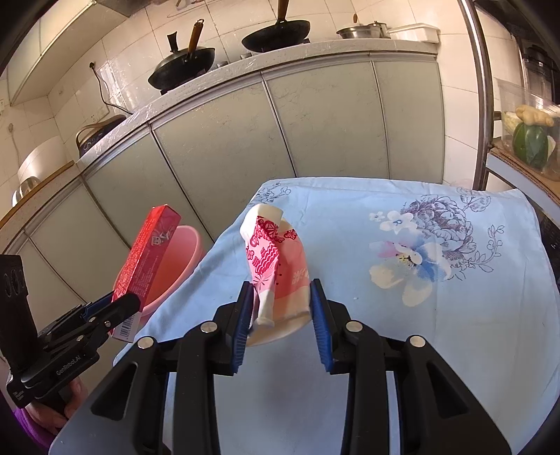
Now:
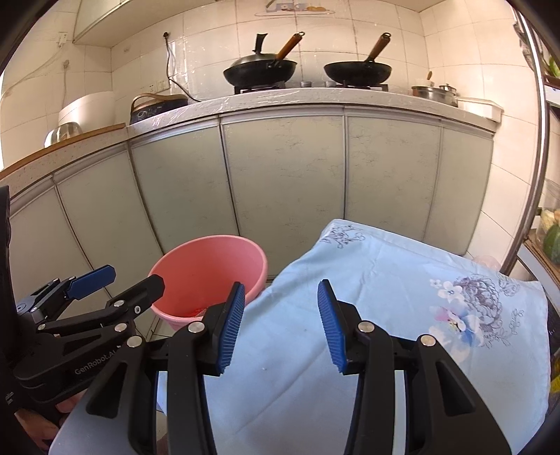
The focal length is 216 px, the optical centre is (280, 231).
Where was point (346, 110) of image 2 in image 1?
[264, 75]
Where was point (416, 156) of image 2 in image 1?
[353, 97]
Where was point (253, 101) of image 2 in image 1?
[173, 98]
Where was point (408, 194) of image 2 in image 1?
[356, 137]
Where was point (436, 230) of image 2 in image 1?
[401, 165]
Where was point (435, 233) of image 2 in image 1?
[401, 169]
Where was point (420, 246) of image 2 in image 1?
[354, 181]
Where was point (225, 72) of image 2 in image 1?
[149, 80]
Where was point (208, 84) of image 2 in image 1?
[142, 95]
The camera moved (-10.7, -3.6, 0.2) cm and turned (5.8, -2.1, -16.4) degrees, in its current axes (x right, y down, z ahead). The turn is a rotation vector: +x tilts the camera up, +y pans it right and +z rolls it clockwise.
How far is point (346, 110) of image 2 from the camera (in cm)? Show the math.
Same point in image 1: (264, 75)
Lens distortion: too large to triangulate
Depth by eye ≈ 57.1 cm
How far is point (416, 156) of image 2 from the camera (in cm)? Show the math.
Same point in image 1: (353, 97)
Lens distortion: too large to triangulate
Depth by eye ≈ 63.1 cm
